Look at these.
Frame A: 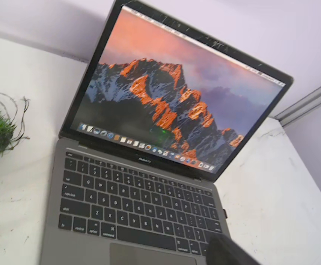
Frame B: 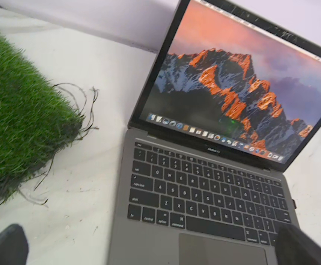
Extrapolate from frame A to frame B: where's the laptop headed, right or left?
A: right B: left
A
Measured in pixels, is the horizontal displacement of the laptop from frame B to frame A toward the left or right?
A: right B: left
B
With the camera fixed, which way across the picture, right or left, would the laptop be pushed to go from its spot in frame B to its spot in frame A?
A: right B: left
B
